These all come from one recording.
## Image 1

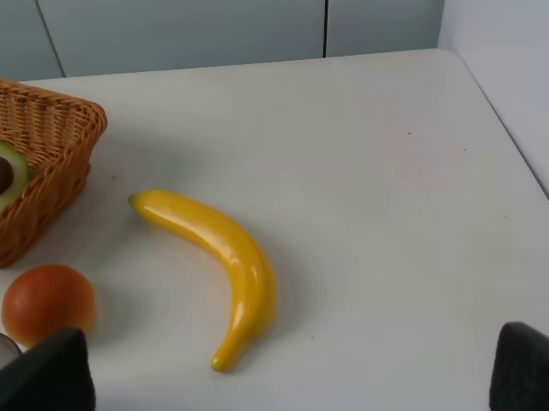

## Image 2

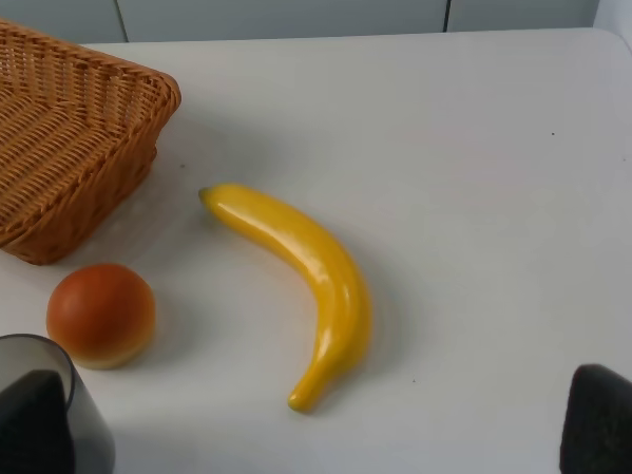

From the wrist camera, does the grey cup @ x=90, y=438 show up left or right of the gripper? left
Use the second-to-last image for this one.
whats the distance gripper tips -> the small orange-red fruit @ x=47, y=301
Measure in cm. 31.2 cm
